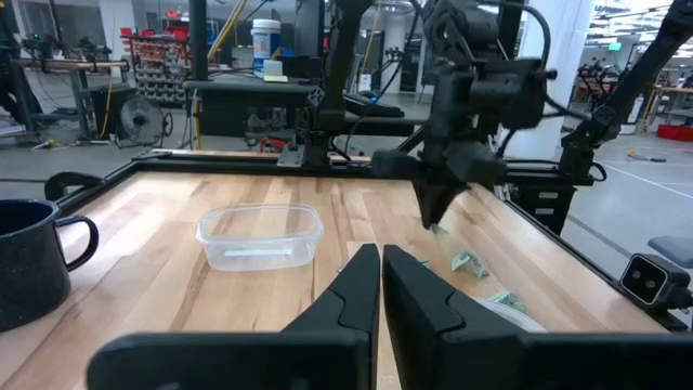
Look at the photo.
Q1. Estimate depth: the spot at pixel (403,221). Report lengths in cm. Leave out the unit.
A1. 53.8

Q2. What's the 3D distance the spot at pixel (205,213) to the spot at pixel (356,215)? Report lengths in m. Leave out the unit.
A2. 0.222

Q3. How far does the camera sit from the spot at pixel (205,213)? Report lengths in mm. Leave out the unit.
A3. 502

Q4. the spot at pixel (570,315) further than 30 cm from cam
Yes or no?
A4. yes

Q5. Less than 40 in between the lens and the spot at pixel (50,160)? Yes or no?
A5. no

